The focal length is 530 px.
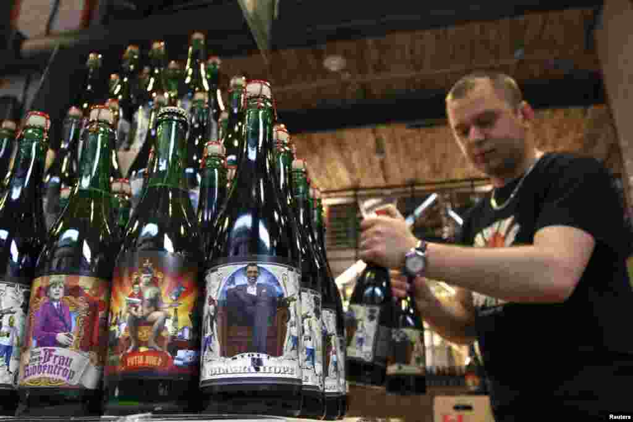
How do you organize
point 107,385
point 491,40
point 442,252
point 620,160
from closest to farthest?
point 107,385
point 442,252
point 620,160
point 491,40

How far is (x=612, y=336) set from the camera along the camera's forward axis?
1.17 meters

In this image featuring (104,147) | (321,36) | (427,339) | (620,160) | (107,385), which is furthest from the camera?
(427,339)

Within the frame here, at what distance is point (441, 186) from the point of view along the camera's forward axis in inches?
229

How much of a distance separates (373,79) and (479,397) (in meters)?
2.57

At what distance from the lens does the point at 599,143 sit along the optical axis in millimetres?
4930

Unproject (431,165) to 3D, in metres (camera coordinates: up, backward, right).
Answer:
(0.46, -5.42, 1.17)

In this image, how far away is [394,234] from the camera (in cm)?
123

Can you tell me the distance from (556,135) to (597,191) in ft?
12.6

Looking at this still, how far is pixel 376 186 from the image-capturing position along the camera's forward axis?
233 inches

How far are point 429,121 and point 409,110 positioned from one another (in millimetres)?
171

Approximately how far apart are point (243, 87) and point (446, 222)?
15.8 feet

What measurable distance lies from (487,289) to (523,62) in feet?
9.85

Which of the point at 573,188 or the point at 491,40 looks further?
the point at 491,40

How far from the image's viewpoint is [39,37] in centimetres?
166

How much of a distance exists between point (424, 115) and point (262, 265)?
2.93 m

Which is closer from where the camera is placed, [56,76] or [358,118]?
[56,76]

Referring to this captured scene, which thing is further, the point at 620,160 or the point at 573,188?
the point at 620,160

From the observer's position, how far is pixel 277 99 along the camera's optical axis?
13.9 feet

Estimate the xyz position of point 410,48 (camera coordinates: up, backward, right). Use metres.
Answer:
(1.08, -3.54, 0.62)

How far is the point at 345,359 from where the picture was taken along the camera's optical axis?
2.78ft

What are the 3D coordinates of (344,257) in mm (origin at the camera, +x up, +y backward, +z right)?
(-551, -6270, 330)

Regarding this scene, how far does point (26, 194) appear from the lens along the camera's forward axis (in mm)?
777
